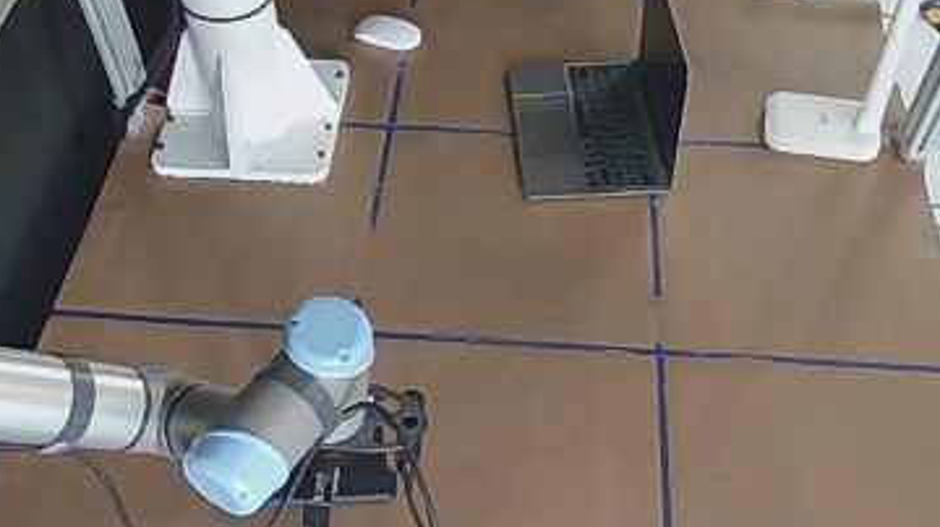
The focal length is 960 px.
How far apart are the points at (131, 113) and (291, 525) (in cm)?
74.4
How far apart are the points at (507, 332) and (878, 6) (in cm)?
93.6
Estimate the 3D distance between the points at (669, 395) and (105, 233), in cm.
80.7
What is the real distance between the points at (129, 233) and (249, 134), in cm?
22.7
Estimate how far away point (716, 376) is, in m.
1.219
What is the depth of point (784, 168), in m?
1.437
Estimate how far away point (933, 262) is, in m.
1.321
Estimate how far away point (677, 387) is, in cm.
121.0
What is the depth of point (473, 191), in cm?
140.3
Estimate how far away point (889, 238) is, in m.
1.349
